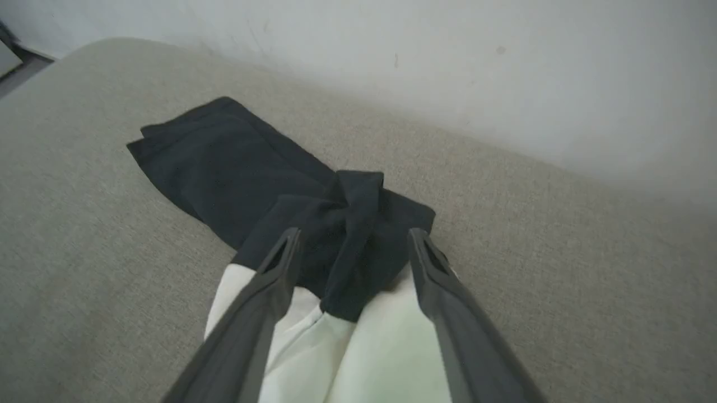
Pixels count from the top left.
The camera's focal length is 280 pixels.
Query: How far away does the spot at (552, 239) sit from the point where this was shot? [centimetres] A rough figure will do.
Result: 23cm.
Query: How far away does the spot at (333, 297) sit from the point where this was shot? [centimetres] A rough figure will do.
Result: 15cm.
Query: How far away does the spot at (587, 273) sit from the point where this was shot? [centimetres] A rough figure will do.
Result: 21cm.
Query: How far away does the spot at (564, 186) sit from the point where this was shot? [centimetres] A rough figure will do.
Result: 27cm.
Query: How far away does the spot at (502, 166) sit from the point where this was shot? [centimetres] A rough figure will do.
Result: 28cm.
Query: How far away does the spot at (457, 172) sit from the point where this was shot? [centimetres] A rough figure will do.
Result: 27cm.
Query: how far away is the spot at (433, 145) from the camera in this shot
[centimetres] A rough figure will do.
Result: 30cm.
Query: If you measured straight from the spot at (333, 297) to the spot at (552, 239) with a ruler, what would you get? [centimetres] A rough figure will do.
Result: 19cm.
